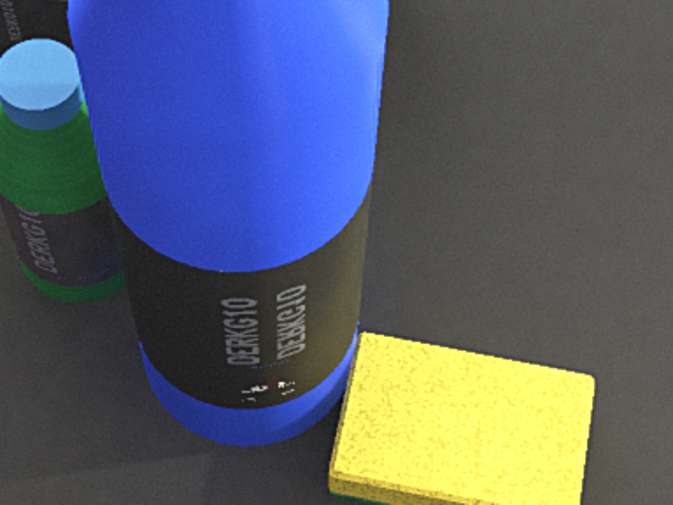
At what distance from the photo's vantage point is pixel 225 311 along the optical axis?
47.8cm

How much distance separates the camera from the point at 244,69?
0.374 metres

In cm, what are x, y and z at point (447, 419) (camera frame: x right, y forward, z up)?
(4.3, 56.9, -6.5)

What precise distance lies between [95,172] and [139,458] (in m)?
0.121

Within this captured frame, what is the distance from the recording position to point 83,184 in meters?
0.539

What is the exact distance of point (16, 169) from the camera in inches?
21.03

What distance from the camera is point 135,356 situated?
1.992ft

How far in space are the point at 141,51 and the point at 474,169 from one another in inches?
11.75

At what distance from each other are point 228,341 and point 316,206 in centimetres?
8.5

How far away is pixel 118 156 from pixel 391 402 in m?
0.194

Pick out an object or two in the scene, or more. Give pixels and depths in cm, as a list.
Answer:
- bottle (235, 125): 38.3 cm
- sponge (461, 437): 56.6 cm

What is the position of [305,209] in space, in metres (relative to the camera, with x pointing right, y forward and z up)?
(-0.009, 0.431, 0.013)

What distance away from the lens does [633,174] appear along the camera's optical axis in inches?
25.76

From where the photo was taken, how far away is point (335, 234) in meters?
0.460

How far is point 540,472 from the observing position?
1.837ft
